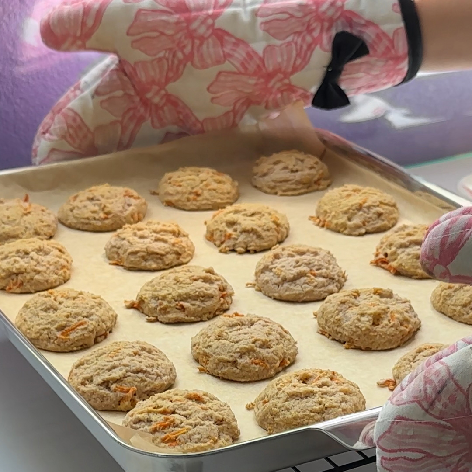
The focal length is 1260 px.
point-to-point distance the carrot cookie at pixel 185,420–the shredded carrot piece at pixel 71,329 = 14 cm
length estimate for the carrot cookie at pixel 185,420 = 6 cm
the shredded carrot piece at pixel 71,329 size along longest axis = 2 cm
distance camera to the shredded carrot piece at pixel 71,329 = 80 cm
